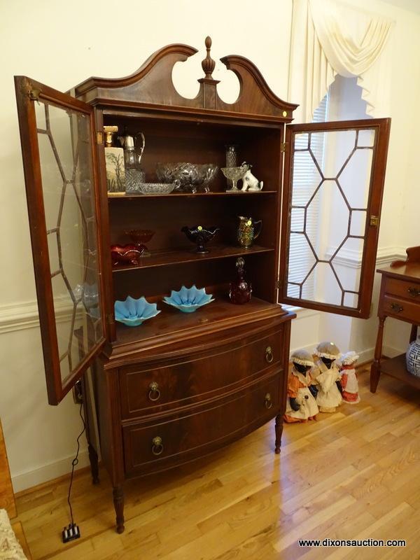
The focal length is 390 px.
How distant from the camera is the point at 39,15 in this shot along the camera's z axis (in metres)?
1.53

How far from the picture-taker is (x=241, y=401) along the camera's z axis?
1872mm

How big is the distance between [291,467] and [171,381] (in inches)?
36.4

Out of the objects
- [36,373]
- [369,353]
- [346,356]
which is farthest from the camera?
[369,353]

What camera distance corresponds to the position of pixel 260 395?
6.42ft

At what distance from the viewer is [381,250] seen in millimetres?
2943

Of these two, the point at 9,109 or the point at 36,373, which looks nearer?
the point at 9,109

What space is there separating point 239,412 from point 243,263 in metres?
0.78

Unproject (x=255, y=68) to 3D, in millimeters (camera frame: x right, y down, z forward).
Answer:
(193, -903, 1651)

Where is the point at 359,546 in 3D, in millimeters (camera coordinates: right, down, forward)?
(630, 1124, 1629)

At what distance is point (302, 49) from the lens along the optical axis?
218 centimetres

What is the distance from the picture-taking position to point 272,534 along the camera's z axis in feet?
5.52

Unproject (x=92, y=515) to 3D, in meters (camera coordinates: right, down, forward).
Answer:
(-0.55, 1.09, 1.79)

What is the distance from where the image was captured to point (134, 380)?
1.58 metres

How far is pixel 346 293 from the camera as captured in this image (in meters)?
2.11

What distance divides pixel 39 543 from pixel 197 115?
1.93m

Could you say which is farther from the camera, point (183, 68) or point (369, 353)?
point (369, 353)

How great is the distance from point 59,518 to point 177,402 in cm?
79

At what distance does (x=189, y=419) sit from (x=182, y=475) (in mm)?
494

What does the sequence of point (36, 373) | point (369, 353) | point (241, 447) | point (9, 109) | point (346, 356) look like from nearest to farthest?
point (9, 109)
point (36, 373)
point (241, 447)
point (346, 356)
point (369, 353)

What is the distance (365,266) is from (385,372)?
3.58ft

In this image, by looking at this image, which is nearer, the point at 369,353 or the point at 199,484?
the point at 199,484

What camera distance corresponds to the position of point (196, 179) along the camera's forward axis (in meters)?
1.82
